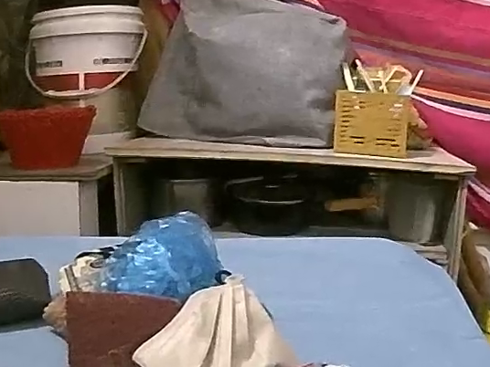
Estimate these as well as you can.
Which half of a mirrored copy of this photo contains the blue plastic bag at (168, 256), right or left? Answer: right
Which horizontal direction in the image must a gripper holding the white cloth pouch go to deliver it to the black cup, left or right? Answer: left
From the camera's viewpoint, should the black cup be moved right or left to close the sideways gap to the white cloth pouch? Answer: right
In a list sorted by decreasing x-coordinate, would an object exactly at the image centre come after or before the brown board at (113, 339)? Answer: before
